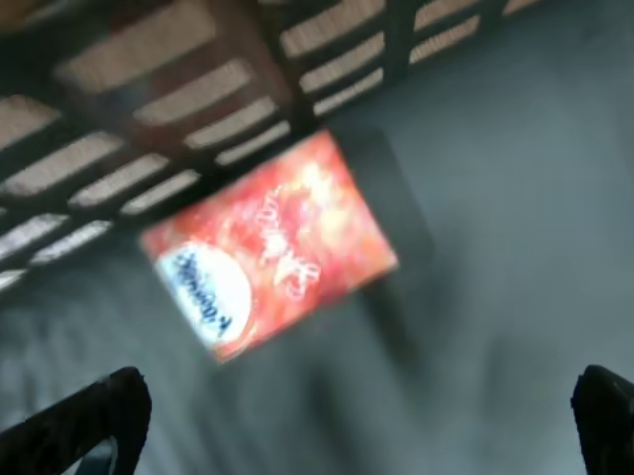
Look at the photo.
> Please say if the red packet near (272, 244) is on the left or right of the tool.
left
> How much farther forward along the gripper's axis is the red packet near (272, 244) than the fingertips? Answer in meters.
0.076
